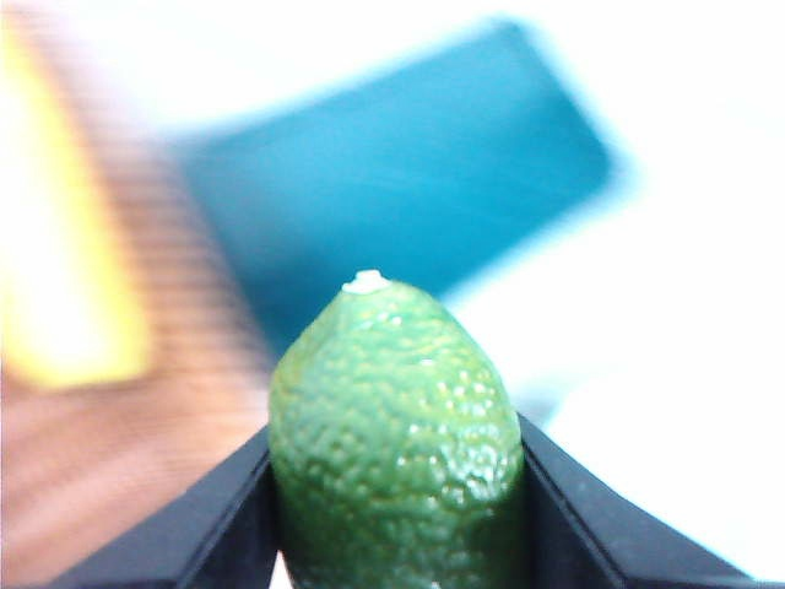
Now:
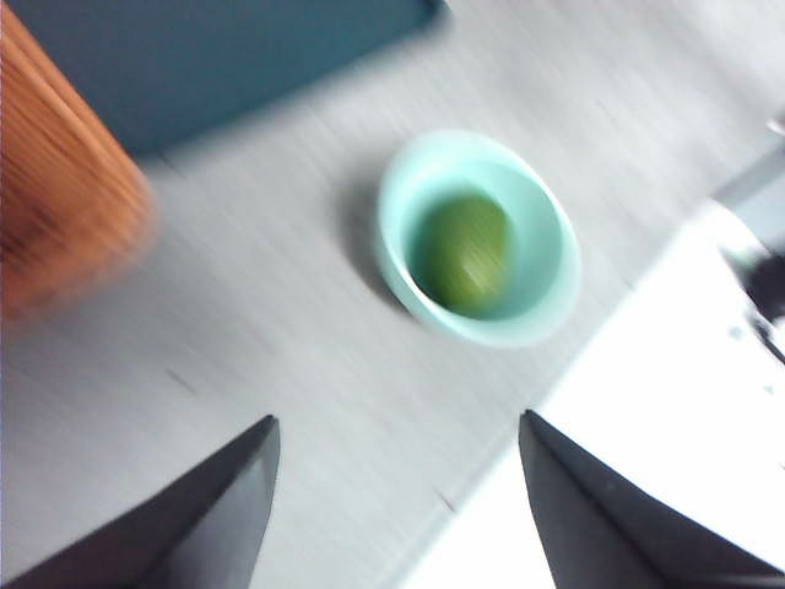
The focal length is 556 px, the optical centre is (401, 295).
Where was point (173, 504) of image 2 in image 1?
on the gripper
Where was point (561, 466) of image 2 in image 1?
on the gripper
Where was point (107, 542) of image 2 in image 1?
on the gripper
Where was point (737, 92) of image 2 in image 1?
out of view
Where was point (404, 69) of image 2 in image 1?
[562, 248]
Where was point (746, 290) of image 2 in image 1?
out of view
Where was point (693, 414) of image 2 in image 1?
out of view
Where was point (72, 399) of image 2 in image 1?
out of view
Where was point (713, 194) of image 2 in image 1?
out of view
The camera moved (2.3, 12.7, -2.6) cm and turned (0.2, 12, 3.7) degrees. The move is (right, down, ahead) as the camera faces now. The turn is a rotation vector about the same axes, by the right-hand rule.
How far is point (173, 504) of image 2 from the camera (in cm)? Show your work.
In image 1: it moves with the camera, so can't triangulate
Depth ≈ 8.4 cm
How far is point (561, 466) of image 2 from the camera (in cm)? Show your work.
In image 1: it moves with the camera, so can't triangulate
Depth ≈ 9.5 cm
